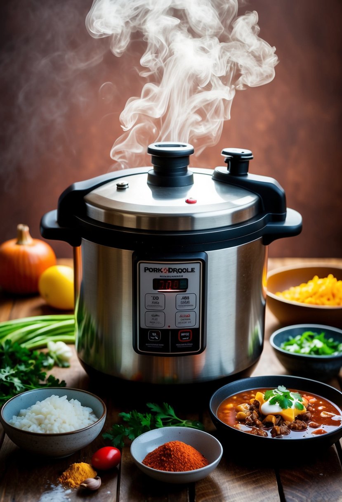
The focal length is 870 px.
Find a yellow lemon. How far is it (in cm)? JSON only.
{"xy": [57, 286], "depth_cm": 135.4}
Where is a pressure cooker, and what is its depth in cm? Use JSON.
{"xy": [171, 266], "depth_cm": 100.3}
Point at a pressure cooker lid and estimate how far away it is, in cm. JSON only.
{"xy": [171, 195], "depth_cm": 104.8}
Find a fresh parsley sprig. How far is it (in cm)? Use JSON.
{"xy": [146, 422], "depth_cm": 100.1}
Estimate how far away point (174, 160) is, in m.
1.068
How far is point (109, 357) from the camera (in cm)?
106.7
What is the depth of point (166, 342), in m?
1.029
